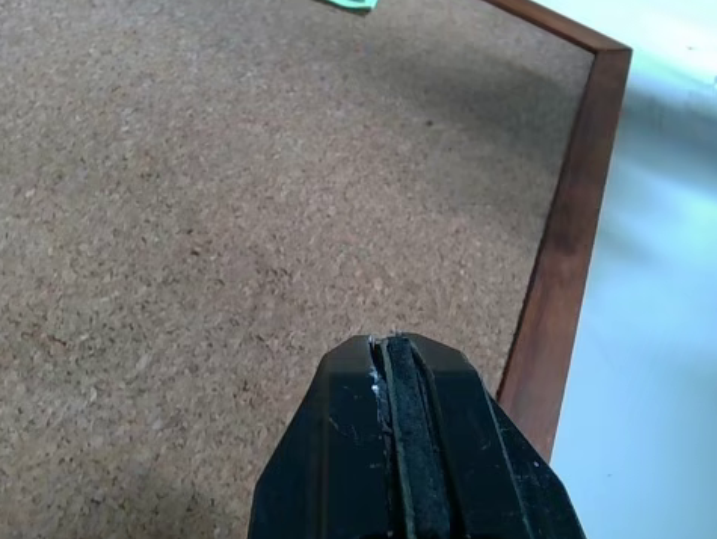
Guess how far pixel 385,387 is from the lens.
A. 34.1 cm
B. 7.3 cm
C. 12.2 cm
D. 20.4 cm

B.

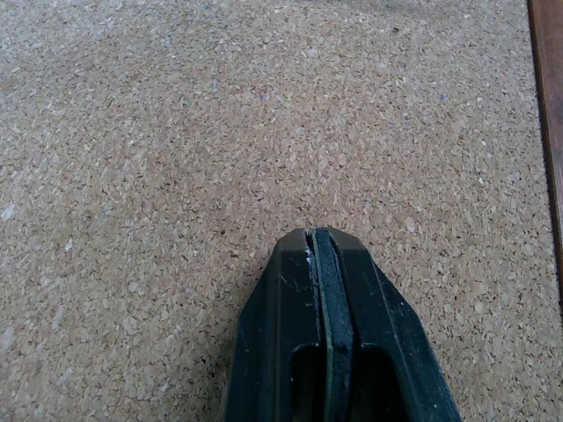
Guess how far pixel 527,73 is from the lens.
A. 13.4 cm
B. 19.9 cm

A.

